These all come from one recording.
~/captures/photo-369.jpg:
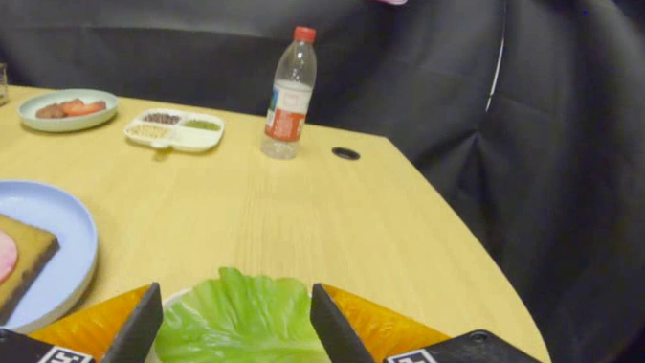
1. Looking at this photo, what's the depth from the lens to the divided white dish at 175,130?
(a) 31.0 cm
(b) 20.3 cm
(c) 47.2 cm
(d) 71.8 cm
c
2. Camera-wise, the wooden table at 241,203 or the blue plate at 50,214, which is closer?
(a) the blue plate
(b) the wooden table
a
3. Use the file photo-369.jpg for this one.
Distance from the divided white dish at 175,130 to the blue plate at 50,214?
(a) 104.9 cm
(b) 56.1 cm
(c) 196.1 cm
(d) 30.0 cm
d
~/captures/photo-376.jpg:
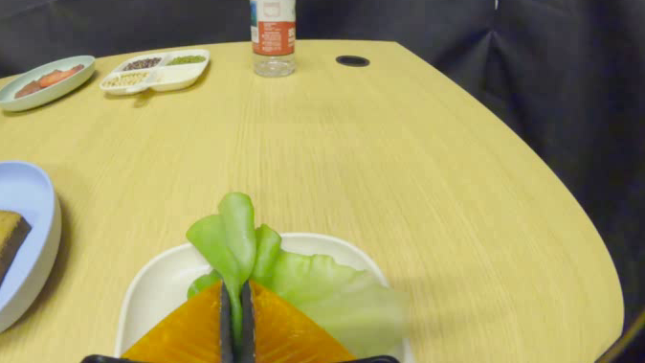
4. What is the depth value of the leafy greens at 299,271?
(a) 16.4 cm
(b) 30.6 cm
a
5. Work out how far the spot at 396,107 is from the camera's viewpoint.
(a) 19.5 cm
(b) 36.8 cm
b
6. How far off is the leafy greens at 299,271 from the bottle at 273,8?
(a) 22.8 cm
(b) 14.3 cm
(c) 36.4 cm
c
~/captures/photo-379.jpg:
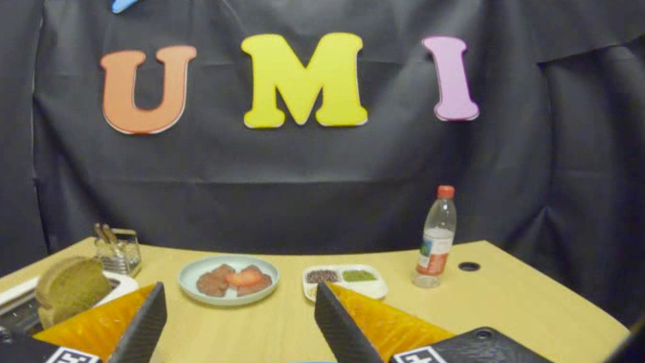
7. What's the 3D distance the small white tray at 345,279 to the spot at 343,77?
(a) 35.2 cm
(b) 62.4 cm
b
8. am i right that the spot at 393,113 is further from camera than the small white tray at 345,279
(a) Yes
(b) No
a
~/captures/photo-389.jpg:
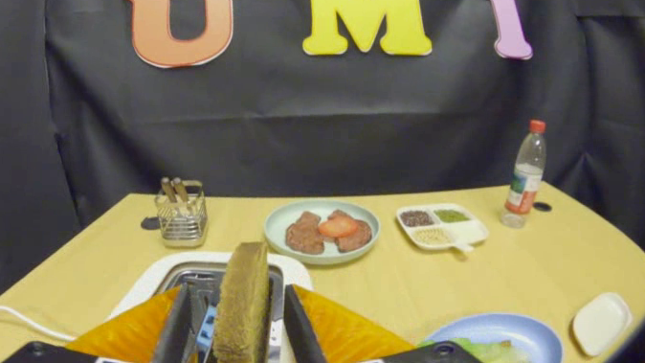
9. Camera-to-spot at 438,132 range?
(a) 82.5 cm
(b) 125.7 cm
a
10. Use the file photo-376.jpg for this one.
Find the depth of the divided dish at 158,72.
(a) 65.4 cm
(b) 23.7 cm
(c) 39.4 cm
c
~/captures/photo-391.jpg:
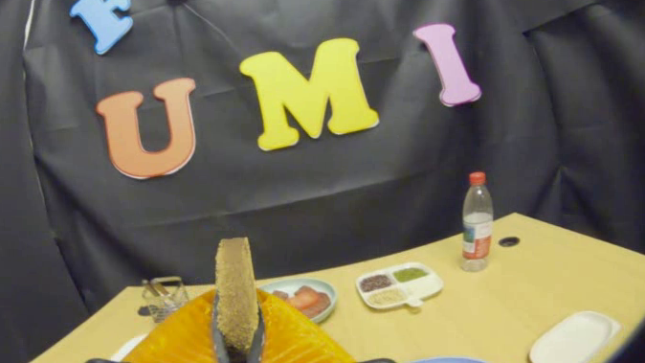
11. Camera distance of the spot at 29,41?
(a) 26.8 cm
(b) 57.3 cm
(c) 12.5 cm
b
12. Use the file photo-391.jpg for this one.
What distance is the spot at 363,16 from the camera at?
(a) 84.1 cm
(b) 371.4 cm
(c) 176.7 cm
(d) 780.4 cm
a
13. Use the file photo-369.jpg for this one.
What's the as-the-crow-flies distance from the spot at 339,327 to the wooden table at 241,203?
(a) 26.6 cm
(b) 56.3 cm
a
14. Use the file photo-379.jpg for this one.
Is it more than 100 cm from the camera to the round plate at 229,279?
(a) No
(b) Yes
a
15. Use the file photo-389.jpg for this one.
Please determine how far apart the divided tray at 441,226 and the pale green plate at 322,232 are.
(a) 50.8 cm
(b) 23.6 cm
b
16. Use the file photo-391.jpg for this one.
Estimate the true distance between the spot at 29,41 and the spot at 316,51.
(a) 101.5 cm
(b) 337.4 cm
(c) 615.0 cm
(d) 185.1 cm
a
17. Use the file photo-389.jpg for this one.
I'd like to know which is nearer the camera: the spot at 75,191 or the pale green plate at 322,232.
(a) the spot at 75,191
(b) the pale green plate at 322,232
b
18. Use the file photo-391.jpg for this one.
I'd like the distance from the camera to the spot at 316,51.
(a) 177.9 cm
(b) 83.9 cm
b
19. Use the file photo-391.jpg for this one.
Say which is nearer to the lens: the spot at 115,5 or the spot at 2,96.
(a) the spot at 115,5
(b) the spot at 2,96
b
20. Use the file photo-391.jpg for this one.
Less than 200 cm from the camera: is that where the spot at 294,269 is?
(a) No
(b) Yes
b
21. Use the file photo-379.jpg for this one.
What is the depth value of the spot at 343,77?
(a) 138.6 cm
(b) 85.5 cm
b
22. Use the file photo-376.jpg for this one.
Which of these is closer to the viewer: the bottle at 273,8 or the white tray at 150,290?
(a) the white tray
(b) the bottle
a
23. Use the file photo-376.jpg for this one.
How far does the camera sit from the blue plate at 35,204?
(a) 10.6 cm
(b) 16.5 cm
b
